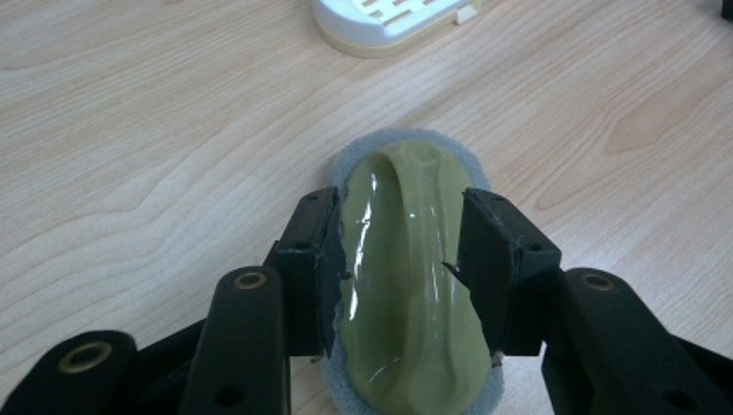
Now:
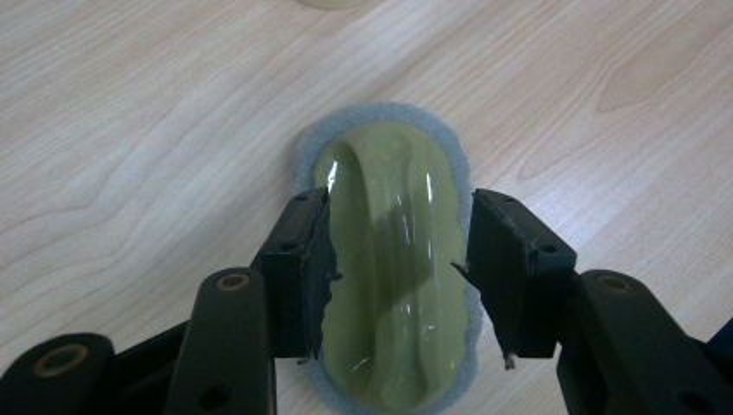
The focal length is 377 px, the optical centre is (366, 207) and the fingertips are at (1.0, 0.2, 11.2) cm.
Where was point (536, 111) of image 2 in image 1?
[550, 149]
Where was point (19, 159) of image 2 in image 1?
[79, 165]
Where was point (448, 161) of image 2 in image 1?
[473, 178]
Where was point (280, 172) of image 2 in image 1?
[314, 189]
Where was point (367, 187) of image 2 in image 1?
[403, 197]
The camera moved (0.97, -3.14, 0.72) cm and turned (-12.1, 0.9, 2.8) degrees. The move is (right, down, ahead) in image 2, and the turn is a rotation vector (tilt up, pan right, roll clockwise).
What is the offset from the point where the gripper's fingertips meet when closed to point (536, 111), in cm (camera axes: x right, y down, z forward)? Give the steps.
In image 1: (550, 149)
Lens distortion: small
Without the rotation = (550, 149) rotated by (12.1, -0.9, -2.8) degrees = (548, 55)
Parallax in y = 55 - 111 = -56 px
Pixels from centre = 55 - 207 = -152 px
Depth = (focal length * move down - pixels from centre * move ahead) / parallax = (377 * (-3.14) - (-152) * 0.72) / (-56) = (-1183.78 - (-109.44)) / (-56) = -1074.34 / (-56) = 19.2 cm
Right of the camera = (x - centre x) * depth / focal length = (536 - 366) * 19.2 / 377 = 8.7 cm
Down from the camera = (y - centre y) * depth / focal length = (111 - 207) * 19.2 / 377 = -4.9 cm
Offset = (right, down, depth) - fingertips = (8.7, -4.9, 19.2) - (1.0, 0.2, 11.2) = (7.7, -5.1, 8.0) cm
Is that point where the fingertips would close? no
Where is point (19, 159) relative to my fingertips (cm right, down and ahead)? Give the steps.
In image 1: (79, 165)
Lens distortion: small
Without the rotation = (79, 165) rotated by (12.1, -0.9, -2.8) degrees = (53, 96)
Parallax in y = 96 - 159 = -63 px
Pixels from centre = 96 - 207 = -111 px
Depth = (focal length * move down - pixels from centre * move ahead) / parallax = (377 * (-3.14) - (-111) * 0.72) / (-63) = (-1183.78 - (-79.92)) / (-63) = -1103.86 / (-63) = 17.5 cm
Right of the camera ≈ -16.3 cm
Down from the camera ≈ -2.3 cm
Offset = (right, down, depth) - fingertips = (-16.3, -2.3, 17.5) - (1.0, 0.2, 11.2) = (-17.3, -2.5, 6.3) cm
Is that point where the fingertips would close? no
